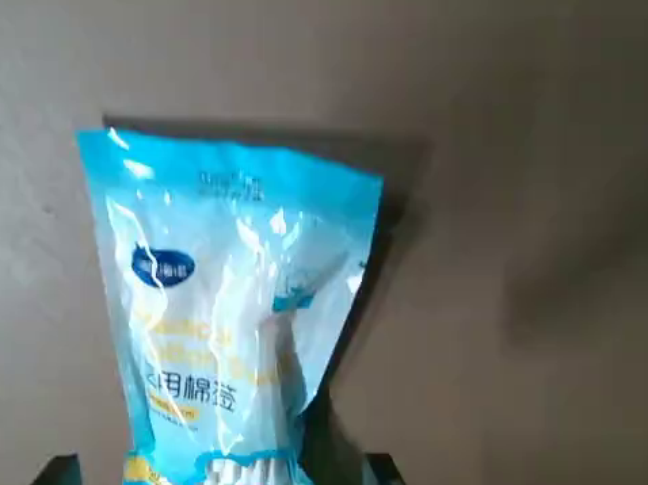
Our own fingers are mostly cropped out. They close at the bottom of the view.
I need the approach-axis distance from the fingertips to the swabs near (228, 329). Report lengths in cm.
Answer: 2.9
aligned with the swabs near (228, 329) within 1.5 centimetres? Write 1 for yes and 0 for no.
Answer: 0
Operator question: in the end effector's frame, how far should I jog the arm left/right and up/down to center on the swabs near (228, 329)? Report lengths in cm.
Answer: left: 0.1, up: 3.4
